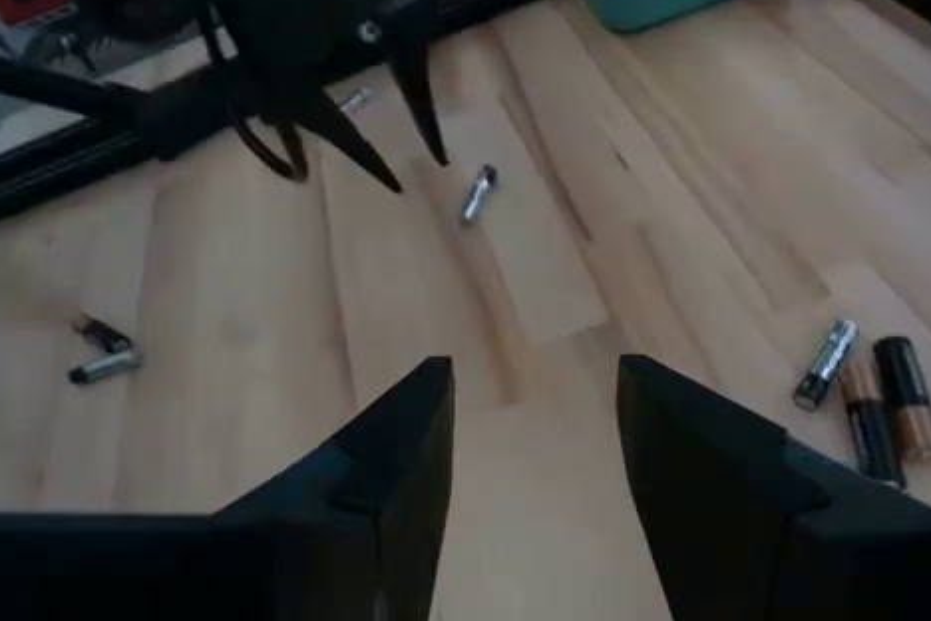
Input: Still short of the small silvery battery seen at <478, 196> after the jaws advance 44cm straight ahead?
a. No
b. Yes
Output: a.
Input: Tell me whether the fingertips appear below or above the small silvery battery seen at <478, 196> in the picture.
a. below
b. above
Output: a.
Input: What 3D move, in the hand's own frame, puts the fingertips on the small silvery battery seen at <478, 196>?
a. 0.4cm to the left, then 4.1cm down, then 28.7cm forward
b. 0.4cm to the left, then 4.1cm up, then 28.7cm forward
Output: a.
